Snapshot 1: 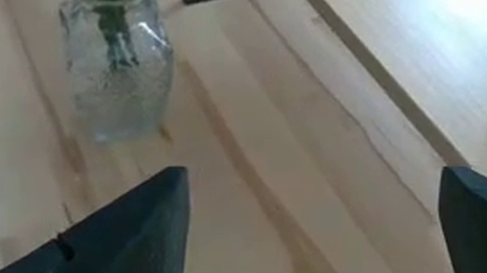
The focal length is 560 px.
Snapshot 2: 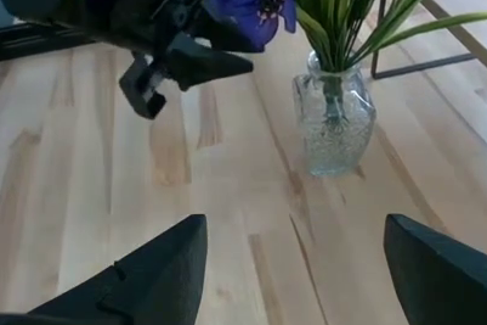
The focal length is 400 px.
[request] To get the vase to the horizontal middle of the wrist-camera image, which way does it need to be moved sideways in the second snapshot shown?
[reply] left
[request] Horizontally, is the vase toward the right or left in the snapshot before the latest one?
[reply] left
